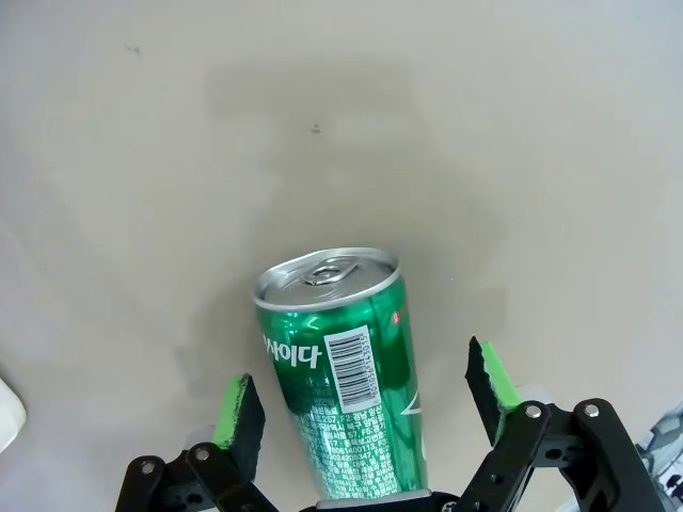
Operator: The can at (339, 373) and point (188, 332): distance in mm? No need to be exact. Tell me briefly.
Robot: About 78 millimetres apart.
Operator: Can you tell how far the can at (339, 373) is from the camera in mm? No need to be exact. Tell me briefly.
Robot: Somewhere near 117 millimetres.
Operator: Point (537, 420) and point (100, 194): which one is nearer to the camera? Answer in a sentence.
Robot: It's point (537, 420).
